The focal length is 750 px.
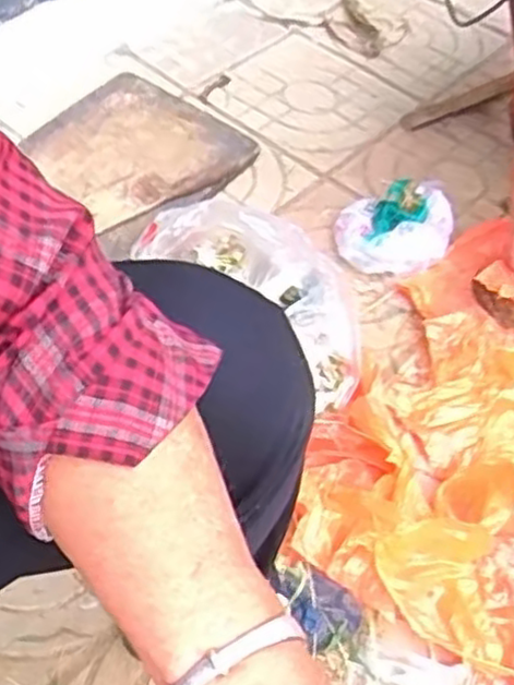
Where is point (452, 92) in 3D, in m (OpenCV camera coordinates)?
(0.306, -0.395, 1.376)

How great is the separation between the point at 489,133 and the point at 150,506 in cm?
125.5

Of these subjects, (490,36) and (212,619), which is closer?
(212,619)

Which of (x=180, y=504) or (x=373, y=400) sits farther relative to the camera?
(x=373, y=400)

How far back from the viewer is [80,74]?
138.1cm

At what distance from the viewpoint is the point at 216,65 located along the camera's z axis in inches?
54.59

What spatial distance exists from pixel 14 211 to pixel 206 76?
116.7 cm

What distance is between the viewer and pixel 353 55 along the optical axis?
4.776 ft

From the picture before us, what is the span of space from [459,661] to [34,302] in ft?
2.142

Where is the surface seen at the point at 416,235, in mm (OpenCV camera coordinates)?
(206, -136, 1095)

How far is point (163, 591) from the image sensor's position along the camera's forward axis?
0.249 meters

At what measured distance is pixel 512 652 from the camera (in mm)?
779

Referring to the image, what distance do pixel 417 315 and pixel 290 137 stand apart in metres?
0.397

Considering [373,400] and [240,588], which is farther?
[373,400]

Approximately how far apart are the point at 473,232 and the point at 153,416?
37.25 inches

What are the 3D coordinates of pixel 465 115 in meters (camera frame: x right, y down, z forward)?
(0.328, -0.359, 1.377)

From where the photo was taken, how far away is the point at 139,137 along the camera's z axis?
3.883ft

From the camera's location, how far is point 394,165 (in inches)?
49.71

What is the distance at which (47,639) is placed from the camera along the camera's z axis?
0.704 m

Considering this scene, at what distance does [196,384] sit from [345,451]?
58.2 cm

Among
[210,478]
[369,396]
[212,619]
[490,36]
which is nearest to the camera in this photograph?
[212,619]

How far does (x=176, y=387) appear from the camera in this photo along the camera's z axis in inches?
11.32

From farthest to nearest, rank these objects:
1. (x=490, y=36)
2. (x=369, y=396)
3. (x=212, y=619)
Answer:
1. (x=490, y=36)
2. (x=369, y=396)
3. (x=212, y=619)
